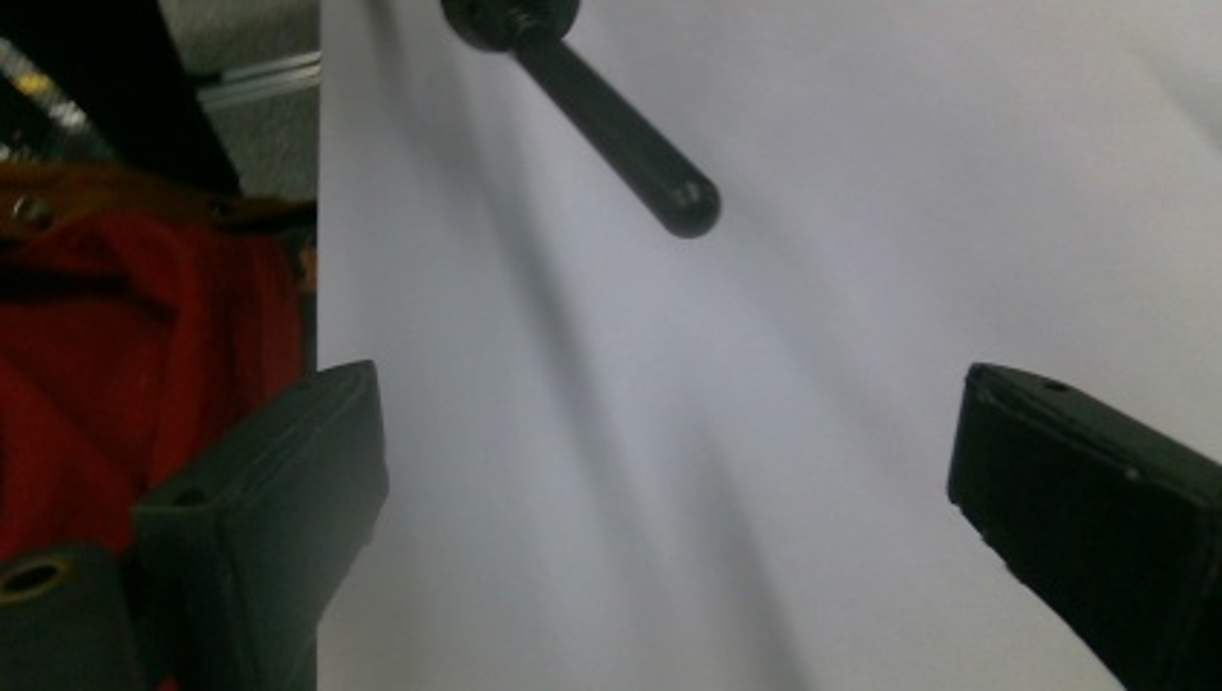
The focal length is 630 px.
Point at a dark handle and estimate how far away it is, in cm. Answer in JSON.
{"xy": [655, 168], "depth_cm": 11.4}
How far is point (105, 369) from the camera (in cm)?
25.6
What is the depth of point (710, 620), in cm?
16.4
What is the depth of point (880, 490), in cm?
17.6
